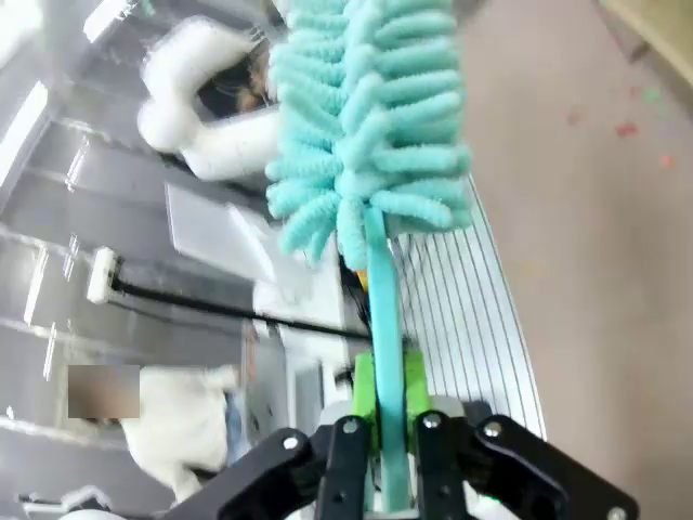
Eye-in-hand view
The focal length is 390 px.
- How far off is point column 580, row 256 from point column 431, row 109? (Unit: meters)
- Estimated: 0.47 m.
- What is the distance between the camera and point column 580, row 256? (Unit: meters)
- Its depth is about 0.48 m.
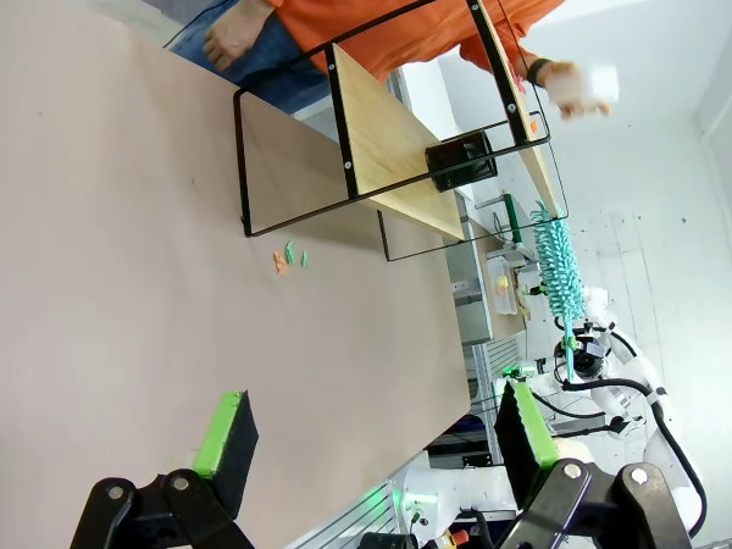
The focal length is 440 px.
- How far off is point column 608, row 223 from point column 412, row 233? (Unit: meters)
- Estimated: 2.26 m.
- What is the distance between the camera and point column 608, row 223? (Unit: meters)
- Its depth is about 2.70 m.
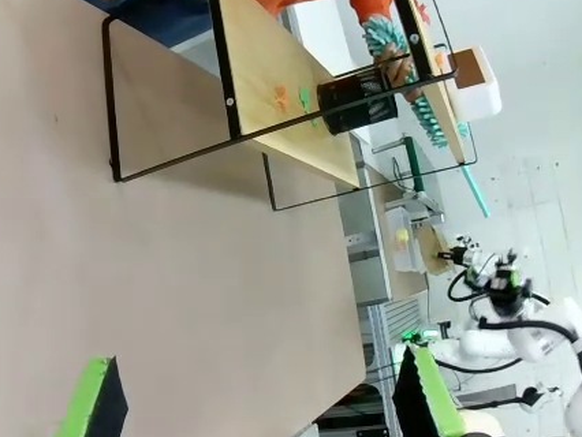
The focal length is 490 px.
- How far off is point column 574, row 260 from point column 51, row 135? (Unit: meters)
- Estimated: 2.93 m.
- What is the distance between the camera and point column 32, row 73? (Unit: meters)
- Its depth is about 0.43 m.
